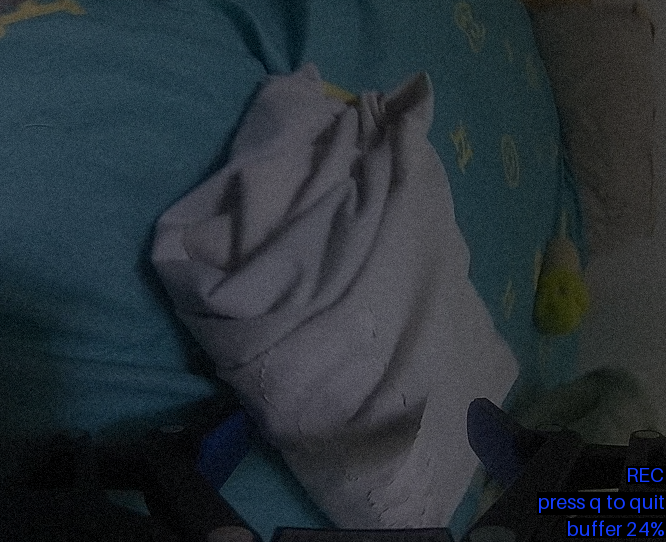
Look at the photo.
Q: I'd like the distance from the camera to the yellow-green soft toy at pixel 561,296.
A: Around 709 millimeters
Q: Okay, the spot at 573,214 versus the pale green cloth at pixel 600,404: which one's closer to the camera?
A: The pale green cloth at pixel 600,404
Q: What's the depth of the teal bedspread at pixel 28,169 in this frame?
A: Around 119 millimeters
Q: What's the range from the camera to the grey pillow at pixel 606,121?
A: Around 922 millimeters
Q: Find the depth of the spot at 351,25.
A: Around 284 millimeters
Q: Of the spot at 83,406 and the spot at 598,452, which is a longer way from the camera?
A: The spot at 83,406
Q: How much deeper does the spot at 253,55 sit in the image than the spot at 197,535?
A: Around 149 millimeters
